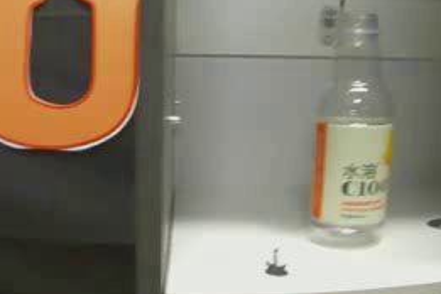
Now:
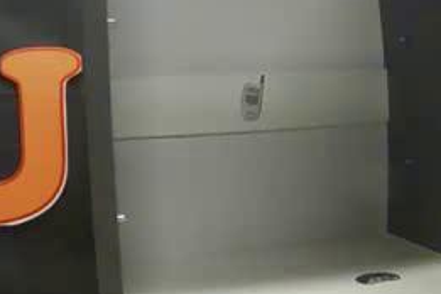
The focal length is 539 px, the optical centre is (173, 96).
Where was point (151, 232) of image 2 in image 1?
[209, 155]
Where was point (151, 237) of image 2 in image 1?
[208, 160]
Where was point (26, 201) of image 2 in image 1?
[92, 126]
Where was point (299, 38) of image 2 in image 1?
out of view
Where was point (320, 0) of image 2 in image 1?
out of view
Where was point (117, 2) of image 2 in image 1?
out of view
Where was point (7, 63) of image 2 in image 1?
out of view
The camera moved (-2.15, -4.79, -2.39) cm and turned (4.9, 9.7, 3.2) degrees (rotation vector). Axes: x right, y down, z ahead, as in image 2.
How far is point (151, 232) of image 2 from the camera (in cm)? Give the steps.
In image 1: (209, 155)
Lens distortion: too large to triangulate
Estimated depth: about 57.1 cm
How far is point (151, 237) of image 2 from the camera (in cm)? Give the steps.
In image 1: (208, 160)
Lens distortion: too large to triangulate
Estimated depth: about 57.1 cm
